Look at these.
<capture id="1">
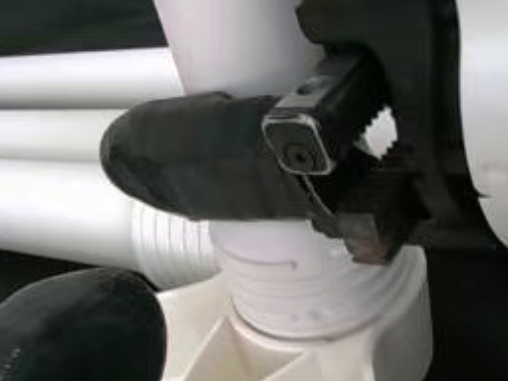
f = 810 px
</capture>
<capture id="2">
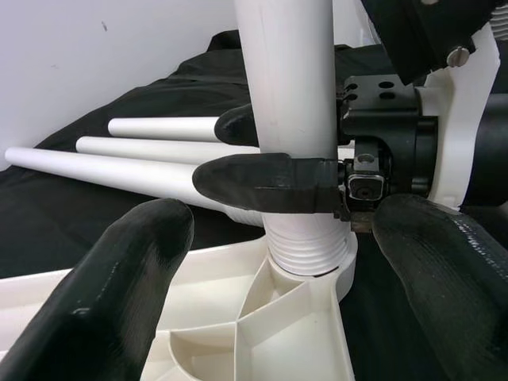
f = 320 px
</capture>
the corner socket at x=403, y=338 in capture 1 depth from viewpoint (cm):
21.0
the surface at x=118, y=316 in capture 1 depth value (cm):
8.9
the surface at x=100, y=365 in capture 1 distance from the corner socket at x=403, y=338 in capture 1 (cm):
14.2
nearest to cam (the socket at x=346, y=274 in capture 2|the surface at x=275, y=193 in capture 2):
surface at x=275, y=193 in capture 2
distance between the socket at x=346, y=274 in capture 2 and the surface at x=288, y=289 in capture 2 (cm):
3.6
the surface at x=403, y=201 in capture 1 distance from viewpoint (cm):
15.0
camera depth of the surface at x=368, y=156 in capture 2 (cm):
12.3
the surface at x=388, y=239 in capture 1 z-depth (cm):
15.0
